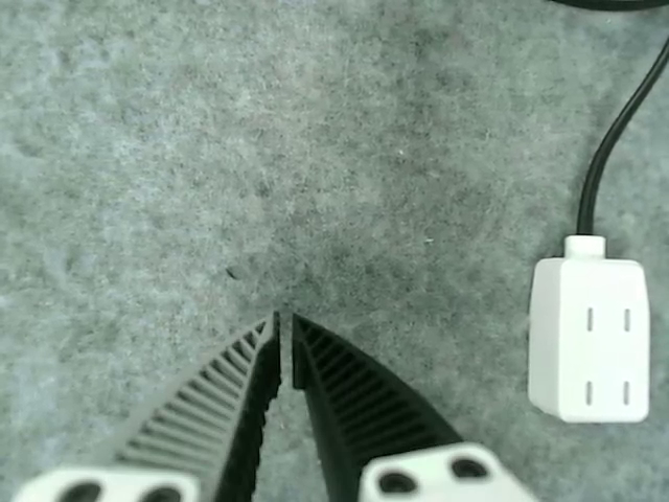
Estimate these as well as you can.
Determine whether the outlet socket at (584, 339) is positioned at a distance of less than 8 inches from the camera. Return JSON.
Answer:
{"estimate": true}
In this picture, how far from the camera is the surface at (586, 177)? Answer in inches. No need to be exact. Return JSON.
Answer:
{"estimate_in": 6}
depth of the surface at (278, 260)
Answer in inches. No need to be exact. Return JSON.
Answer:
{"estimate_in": 6}
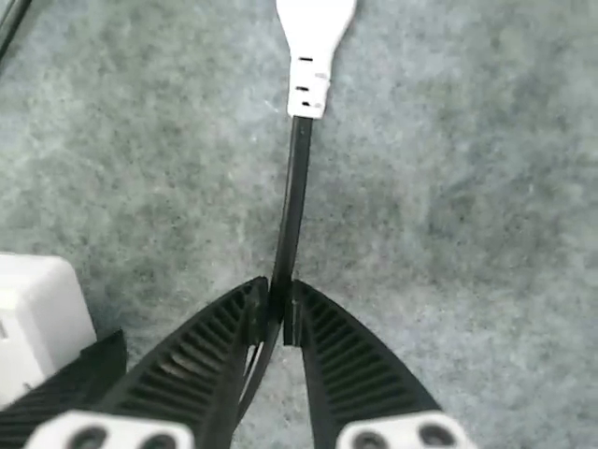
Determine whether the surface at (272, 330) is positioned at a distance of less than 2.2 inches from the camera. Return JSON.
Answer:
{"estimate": false}
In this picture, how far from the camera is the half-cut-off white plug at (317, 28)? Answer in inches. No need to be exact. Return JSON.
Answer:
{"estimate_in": 4}
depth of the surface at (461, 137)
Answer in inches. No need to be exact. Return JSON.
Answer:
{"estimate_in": 5}
